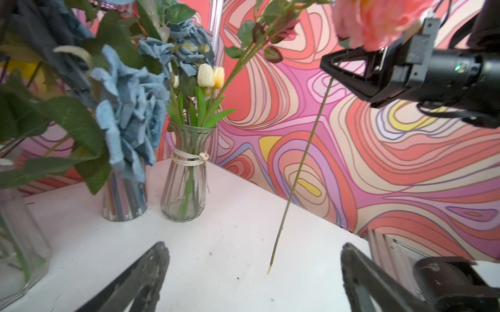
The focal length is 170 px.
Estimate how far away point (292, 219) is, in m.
0.508
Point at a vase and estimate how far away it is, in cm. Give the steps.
Location: (185, 190)
Endpoints: (179, 221), (191, 126)
Apparent span = √((191 − 179)² + (221 − 126)²) = 96 px
Physical span ≈ 21.0 cm
Distance = focal length × physical span / apparent span = 170 × 21.0 / 96 = 37.2 cm
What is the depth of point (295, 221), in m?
0.504
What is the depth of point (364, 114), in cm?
51.1
